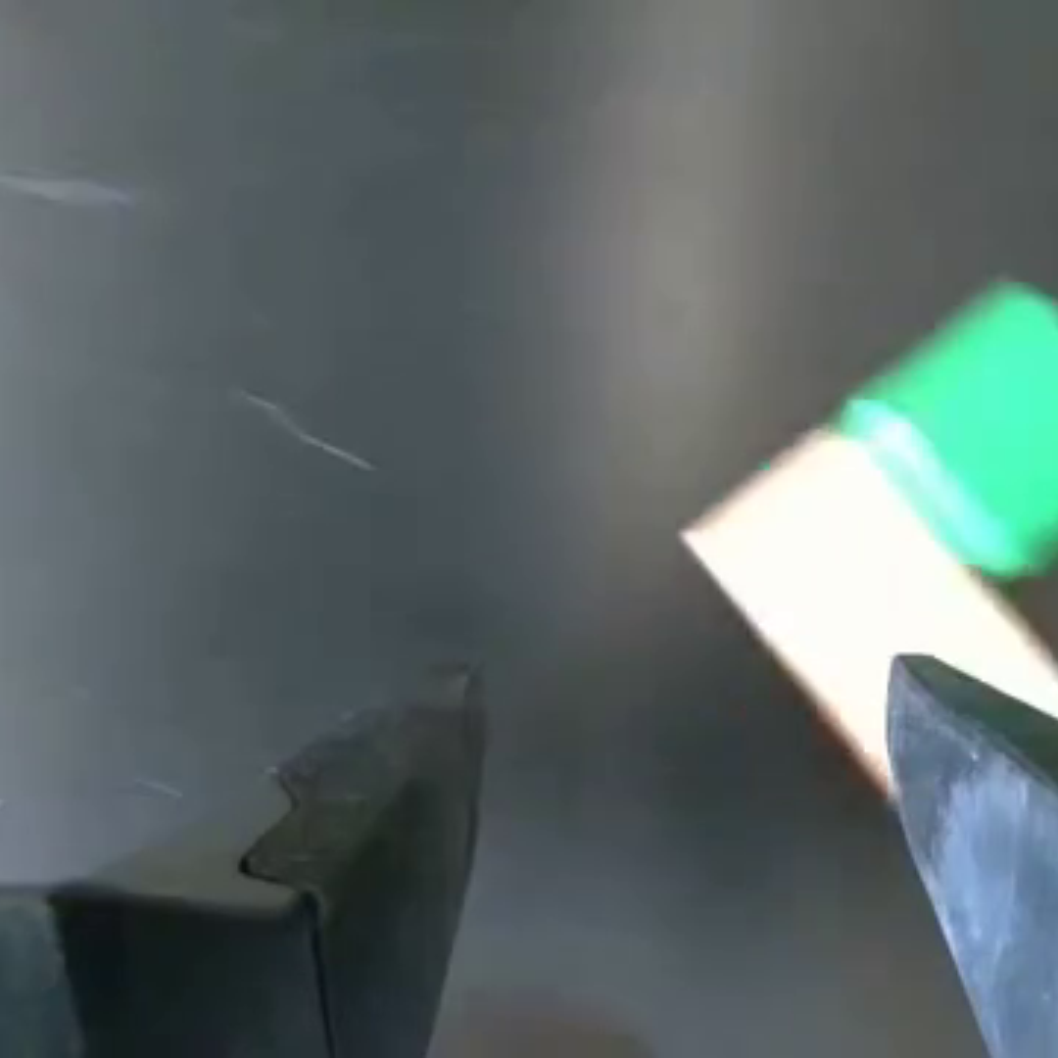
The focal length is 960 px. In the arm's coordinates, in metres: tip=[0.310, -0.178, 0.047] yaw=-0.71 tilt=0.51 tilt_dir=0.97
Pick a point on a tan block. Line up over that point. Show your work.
Tan block: at (856, 586)
Spot straight below the gripper: (691, 699)
Offset right in the image ≈ 0.027 m
Offset up in the image ≈ 0.019 m
Image right, in the arm's axes = (cos(yaw), sin(yaw)) = (cos(-0.71), sin(-0.71)) = (0.758, -0.652)
Image up, in the arm's axes = (-sin(yaw), cos(yaw)) = (0.652, 0.758)
Move = offset right * image right + offset up * image up = 0.027 * (0.758, -0.652) + 0.019 * (0.652, 0.758) = (0.033, -0.003) m
Goal = tip + move = (0.310, -0.178) + (0.033, -0.003) = (0.343, -0.181) m
Length of the move = sqrt(0.033^2 + (-0.003)^2) = 0.033 m
Lined up before the move (within 0.02 m)? 0.033 >= 0.02, so no
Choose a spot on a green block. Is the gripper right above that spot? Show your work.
Green block: at (1018, 427)
Spot straight below the gripper: (691, 699)
Offset right in the image ≈ 0.045 m
Offset up in the image ≈ 0.038 m
Image right, in the arm's axes = (cos(yaw), sin(yaw)) = (cos(-0.71), sin(-0.71)) = (0.758, -0.652)
Image up, in the arm's axes = (-sin(yaw), cos(yaw)) = (0.652, 0.758)
Move = offset right * image right + offset up * image up = 0.045 * (0.758, -0.652) + 0.038 * (0.652, 0.758) = (0.059, -0.001) m
Goal = tip + move = (0.310, -0.178) + (0.059, -0.001) = (0.369, -0.179) m
Length of the move = sqrt(0.059^2 + (-0.001)^2) = 0.059 m
Lined up (within 0.02 m)? 0.059 >= 0.02, so no
